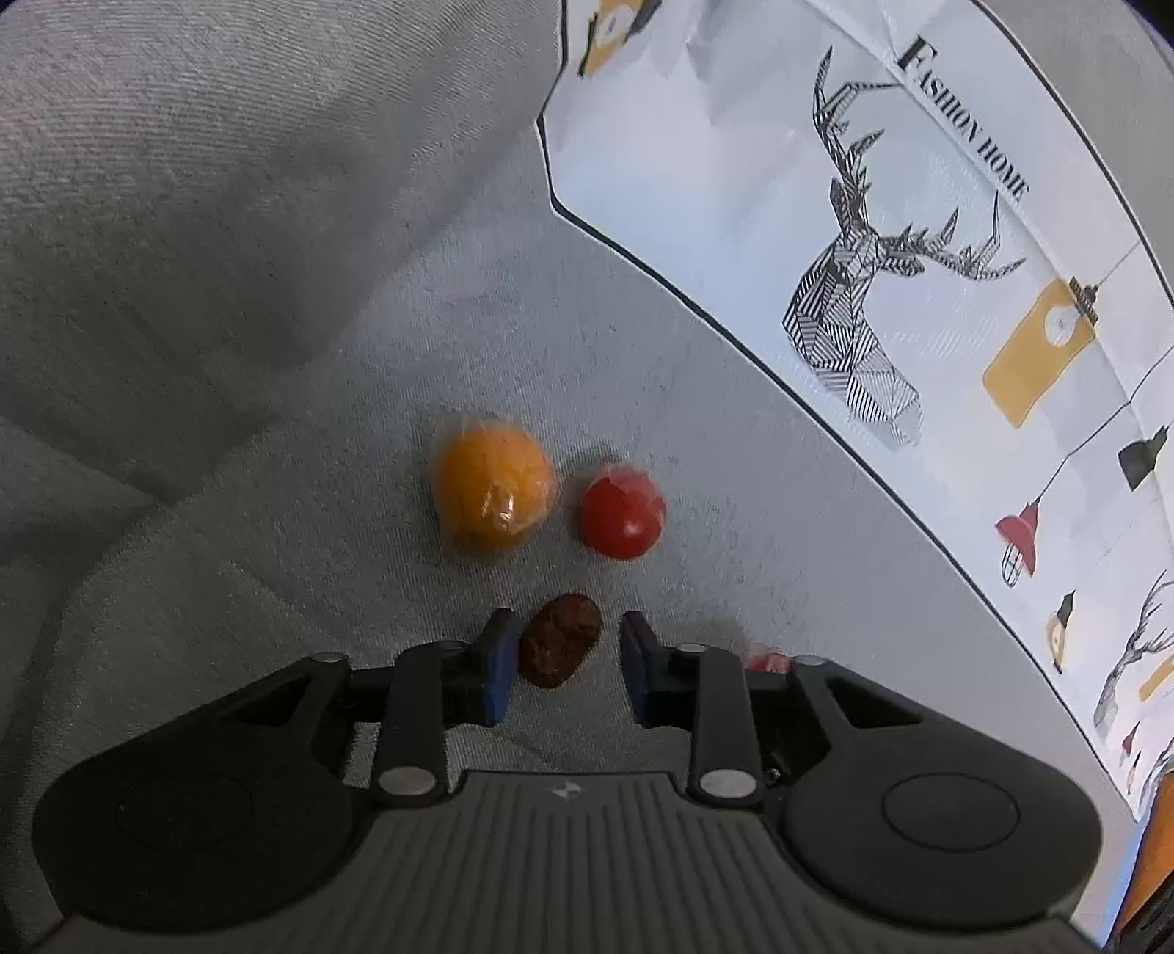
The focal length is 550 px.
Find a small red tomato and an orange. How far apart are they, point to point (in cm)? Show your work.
Small red tomato: pixel (622, 514), depth ≈ 18.1 cm
Orange: pixel (491, 489), depth ≈ 15.5 cm
Difference across the image ≈ 4.0 cm
Depth difference = 18.1 − 15.5 = 2.6 cm
Total distance = √(difference across the image² + depth difference²) = √(4.0² + 2.6²) = 4.8 cm
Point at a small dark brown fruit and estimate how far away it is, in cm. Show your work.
Position in the image: (560, 641)
Opposite edges: (524, 680), (591, 599)
Size in the image = √((591 − 524)² + (680 − 599)²) = 105 px
Physical size ≈ 3.4 cm
Distance from the camera = focal length × physical size ÷ size in the image = 550 × 3.4 ÷ 105 = 17.8 cm
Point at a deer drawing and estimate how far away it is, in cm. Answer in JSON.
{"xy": [836, 315], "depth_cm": 28.1}
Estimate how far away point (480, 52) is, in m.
0.124
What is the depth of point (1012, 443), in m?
0.304
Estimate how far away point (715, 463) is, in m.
0.231
